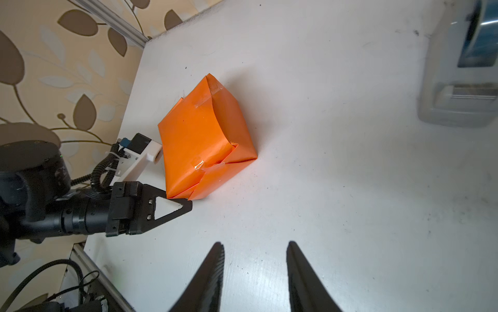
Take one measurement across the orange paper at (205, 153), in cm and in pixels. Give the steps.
True size ≈ 15.3 cm
Opposite edges: (172, 108), (226, 181)
Size in the image = √((226 − 172)² + (181 − 108)²) = 91 px
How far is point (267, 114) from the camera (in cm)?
30.0
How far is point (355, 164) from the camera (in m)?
0.214
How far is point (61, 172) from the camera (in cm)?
23.6
